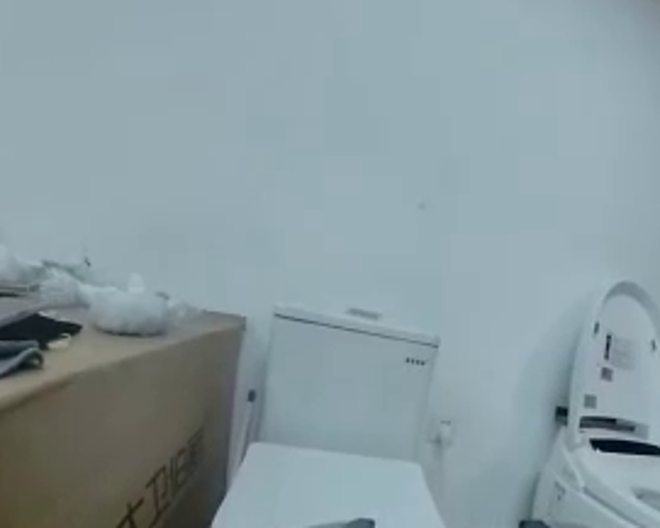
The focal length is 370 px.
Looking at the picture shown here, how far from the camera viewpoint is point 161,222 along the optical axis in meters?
0.987

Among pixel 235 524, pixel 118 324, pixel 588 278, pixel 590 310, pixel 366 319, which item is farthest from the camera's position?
pixel 588 278

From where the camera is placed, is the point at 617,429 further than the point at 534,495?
No

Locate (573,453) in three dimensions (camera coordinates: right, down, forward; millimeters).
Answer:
(617, 486, 724)

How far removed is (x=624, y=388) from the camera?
0.819 metres

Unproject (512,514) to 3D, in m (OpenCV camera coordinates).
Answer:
(0.542, 0.789, 0.881)

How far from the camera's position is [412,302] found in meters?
0.957

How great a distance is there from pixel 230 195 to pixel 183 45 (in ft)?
1.593

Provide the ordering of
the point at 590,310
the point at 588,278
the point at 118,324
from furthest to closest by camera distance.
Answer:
the point at 588,278
the point at 590,310
the point at 118,324

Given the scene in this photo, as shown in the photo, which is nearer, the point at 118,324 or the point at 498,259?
the point at 118,324

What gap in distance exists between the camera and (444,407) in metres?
0.924

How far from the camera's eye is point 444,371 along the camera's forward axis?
3.068ft

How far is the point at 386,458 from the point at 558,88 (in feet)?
4.023

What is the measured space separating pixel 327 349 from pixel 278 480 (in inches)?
10.76

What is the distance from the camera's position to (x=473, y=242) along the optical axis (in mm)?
973

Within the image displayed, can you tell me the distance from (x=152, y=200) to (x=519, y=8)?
1266 mm

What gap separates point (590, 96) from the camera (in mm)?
1029

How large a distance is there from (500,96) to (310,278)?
2.554 feet

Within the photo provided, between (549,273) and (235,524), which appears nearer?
(235,524)

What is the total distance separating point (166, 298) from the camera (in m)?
0.746

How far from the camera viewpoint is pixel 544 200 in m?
0.987

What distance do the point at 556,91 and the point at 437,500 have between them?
135.3 cm

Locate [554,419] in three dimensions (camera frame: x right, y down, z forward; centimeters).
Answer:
(67.5, 46.9, 91.3)
